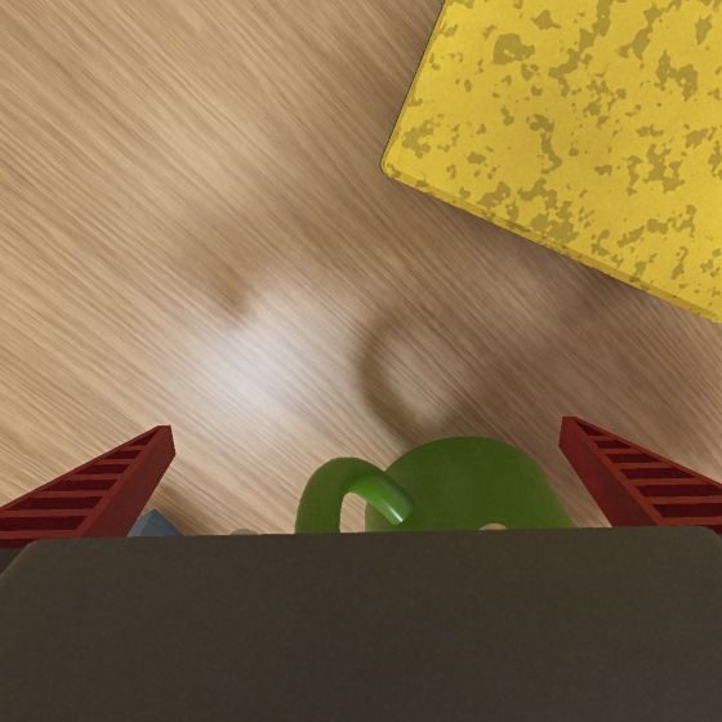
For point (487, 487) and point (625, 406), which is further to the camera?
point (625, 406)

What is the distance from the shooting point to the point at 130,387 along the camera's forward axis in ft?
0.533

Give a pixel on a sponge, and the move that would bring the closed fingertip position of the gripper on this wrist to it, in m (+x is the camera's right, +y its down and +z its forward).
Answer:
[579, 133], offset (0.047, -0.068, -0.010)

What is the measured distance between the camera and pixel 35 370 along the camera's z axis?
0.524ft

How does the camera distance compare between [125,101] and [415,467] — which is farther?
[415,467]

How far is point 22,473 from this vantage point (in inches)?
6.86

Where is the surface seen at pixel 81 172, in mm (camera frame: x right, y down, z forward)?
(-77, -52, 138)

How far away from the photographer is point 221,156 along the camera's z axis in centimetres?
13.7

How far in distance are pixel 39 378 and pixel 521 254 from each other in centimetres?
15.6

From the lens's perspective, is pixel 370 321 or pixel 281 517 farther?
pixel 281 517

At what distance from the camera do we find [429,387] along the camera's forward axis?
0.164m

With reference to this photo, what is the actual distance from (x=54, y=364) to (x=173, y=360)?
0.038 meters

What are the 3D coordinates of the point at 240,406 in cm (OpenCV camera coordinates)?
(-4.0, 1.5, 16.6)

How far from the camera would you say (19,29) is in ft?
0.411

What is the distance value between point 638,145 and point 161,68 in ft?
0.387

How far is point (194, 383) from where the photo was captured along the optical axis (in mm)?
162

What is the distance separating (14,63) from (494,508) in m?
0.171

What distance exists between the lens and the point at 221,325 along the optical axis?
155 mm
